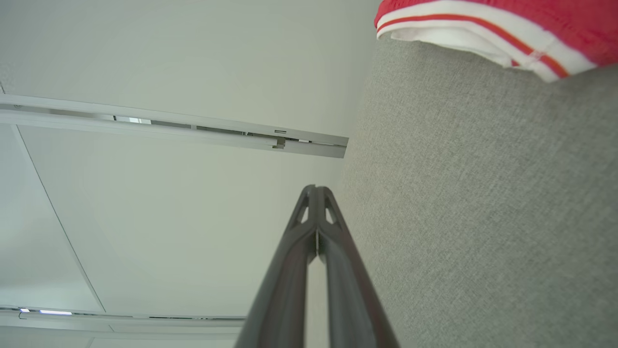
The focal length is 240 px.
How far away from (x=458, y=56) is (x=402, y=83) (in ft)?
0.258

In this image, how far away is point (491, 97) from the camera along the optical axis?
14.9 cm

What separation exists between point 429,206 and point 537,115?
96mm

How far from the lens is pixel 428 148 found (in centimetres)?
20.4

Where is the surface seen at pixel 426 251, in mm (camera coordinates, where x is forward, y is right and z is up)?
(193, 97, -65)

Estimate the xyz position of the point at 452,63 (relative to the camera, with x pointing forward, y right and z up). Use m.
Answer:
(0.186, 0.115, 0.086)

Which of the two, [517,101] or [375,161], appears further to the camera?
[375,161]

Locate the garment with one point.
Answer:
[555,20]

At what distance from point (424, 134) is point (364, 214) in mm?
147

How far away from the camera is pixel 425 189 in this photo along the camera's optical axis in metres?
0.201

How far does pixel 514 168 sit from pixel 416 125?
0.104m

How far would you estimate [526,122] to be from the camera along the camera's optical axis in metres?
0.126

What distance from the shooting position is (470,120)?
16.3 cm

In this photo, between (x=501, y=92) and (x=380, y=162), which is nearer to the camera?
(x=501, y=92)

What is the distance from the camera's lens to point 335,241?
72 mm

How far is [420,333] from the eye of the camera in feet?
0.633

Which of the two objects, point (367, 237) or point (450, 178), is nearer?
point (450, 178)

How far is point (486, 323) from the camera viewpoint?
0.453 ft
